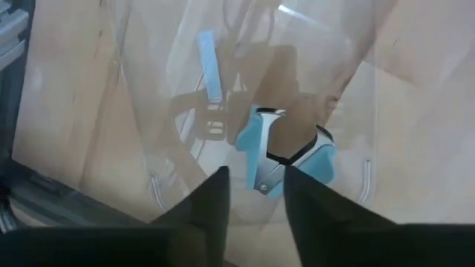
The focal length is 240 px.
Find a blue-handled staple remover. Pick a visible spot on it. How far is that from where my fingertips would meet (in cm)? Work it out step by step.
Where the fingertips would meet: at (260, 176), depth ≈ 10.9 cm
Blue-handled staple remover: at (312, 159), depth ≈ 12.2 cm
Ahead = object depth − fingertip depth = 12.2 − 10.9 = 1.3 cm
Right of the fingertips ≈ 2.8 cm
Down from the fingertips ≈ -0.6 cm
Straight-line distance = √(ahead² + right² + down²) = √(1.3² + 2.8² + (-0.6)²) = 3.1 cm
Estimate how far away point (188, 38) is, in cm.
13.5
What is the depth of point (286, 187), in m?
0.099
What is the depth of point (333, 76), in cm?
13.0
